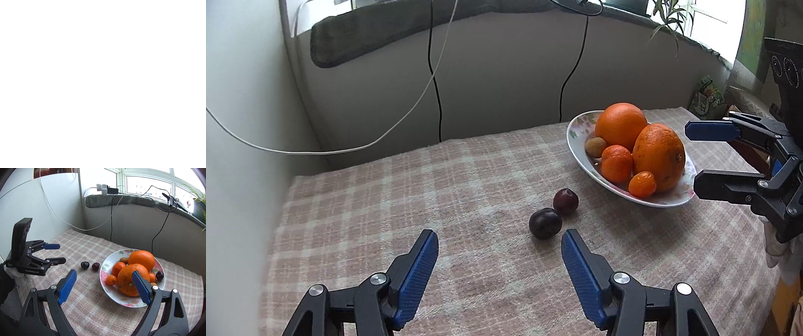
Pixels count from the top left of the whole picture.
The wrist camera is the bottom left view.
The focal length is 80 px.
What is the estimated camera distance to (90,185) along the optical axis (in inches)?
17.65

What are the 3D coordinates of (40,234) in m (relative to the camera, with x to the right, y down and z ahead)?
(-0.341, -0.079, 0.318)

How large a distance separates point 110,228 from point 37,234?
1.369 ft

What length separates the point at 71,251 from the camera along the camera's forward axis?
1.020 ft

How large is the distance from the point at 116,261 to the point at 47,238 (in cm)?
39.5

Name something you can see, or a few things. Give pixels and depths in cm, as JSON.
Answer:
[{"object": "white floral plate", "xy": [109, 258], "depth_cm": 22.9}]

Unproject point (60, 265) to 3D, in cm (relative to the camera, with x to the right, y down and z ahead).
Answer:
(-15.8, 5.7, 25.6)

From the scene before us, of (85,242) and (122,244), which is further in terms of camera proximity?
(122,244)

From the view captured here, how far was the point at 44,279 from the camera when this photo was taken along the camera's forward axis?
20.4cm

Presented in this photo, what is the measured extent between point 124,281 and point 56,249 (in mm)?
330

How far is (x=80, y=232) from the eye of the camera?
0.586 m

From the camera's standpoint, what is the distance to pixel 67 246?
1.107ft

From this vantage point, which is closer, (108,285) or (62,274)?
(108,285)

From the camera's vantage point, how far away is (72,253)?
0.303 metres

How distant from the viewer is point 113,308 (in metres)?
0.145

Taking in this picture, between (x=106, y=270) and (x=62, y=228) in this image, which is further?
(x=62, y=228)

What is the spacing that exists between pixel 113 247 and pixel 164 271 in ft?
0.711

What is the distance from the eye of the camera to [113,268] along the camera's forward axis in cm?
19.9
